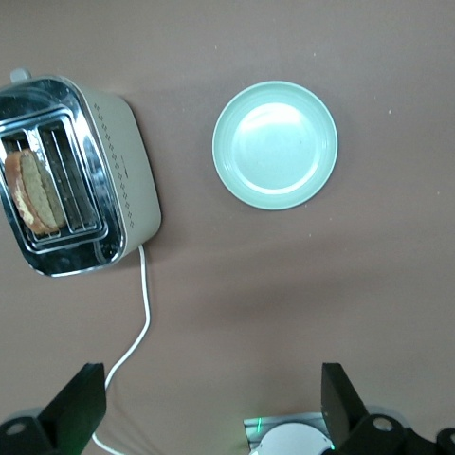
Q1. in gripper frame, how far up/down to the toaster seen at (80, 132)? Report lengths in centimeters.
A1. It's 16 centimeters up in the gripper's frame.

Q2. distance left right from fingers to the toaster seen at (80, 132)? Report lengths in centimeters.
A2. About 18 centimeters to the left, I think.

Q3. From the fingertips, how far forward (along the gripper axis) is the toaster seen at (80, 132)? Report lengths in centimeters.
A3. The toaster seen at (80, 132): 30 centimeters.

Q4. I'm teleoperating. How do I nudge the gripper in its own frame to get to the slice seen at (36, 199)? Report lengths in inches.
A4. It's 9 inches to the left, 3 inches up and 11 inches forward.

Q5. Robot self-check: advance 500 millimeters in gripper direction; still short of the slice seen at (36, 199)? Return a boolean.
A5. false

